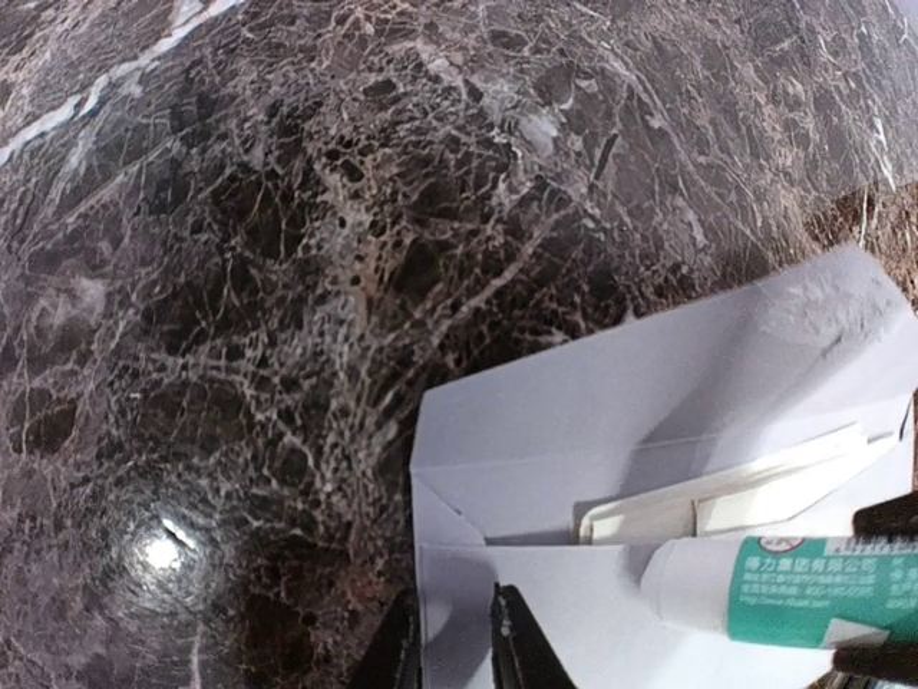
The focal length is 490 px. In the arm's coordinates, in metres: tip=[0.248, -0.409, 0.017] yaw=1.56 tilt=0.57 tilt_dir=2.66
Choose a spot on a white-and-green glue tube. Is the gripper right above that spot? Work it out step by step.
White-and-green glue tube: at (776, 592)
Going straight down, the gripper lands at: (451, 598)
Offset right in the picture ≈ 0.047 m
Offset up in the picture ≈ 0.008 m
Picture right, in the arm's axes = (cos(yaw), sin(yaw)) = (cos(1.56), sin(1.56)) = (0.011, 1.000)
Picture up, in the arm's axes = (-sin(yaw), cos(yaw)) = (-1.000, 0.011)
Move = offset right × picture right + offset up × picture up = 0.047 × (0.011, 1.000) + 0.008 × (-1.000, 0.011) = (-0.007, 0.047) m
Goal = tip + move = (0.248, -0.409) + (-0.007, 0.047) = (0.241, -0.362) m
Length of the move = √((-0.007)² + 0.047²) = 0.048 m
Lined up (within 0.02 m)? 0.048 ≥ 0.02, so no
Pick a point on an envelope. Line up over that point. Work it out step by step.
Envelope: at (696, 391)
Going straight down, the gripper lands at: (451, 598)
Offset right in the picture ≈ 0.063 m
Offset up in the picture ≈ 0.044 m
Picture right, in the arm's axes = (cos(yaw), sin(yaw)) = (cos(1.56), sin(1.56)) = (0.011, 1.000)
Picture up, in the arm's axes = (-sin(yaw), cos(yaw)) = (-1.000, 0.011)
Move = offset right × picture right + offset up × picture up = 0.063 × (0.011, 1.000) + 0.044 × (-1.000, 0.011) = (-0.043, 0.063) m
Goal = tip + move = (0.248, -0.409) + (-0.043, 0.063) = (0.205, -0.346) m
Length of the move = √((-0.043)² + 0.063²) = 0.076 m
Already lined up (within 0.02 m)? 0.076 ≥ 0.02, so no
